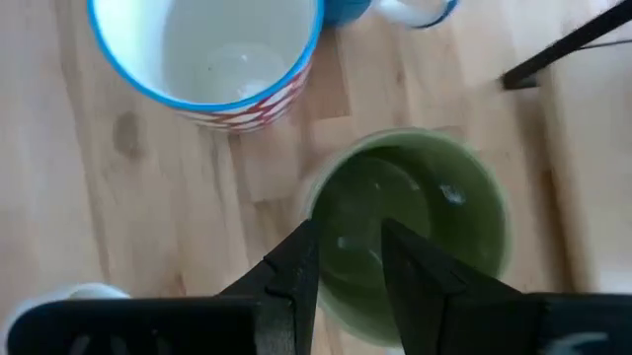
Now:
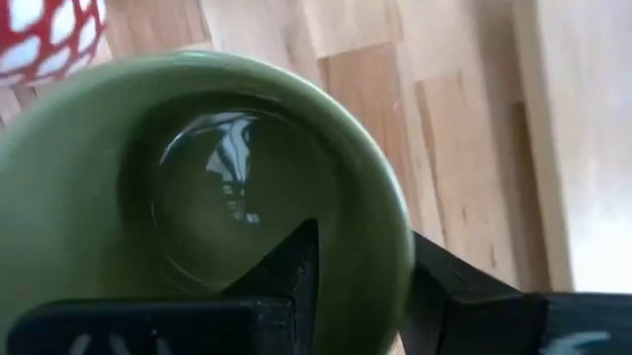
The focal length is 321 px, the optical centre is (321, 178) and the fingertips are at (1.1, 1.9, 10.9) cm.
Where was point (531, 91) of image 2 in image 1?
[560, 162]
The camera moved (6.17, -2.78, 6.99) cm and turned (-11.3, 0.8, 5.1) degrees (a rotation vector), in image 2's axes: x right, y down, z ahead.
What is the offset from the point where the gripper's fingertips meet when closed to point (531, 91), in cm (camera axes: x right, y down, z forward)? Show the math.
Match in image 1: (560, 162)
Lens distortion: small, but there's too little parallax to triangulate reliably
Estimated depth ≈ 12.5 cm
Right of the camera ≈ 8.3 cm
Down from the camera ≈ -3.5 cm
Offset = (right, down, depth) − fingertips = (8.3, -3.5, 12.5) − (1.1, 1.9, 10.9) = (7.2, -5.4, 1.6) cm
Between the fingers? no
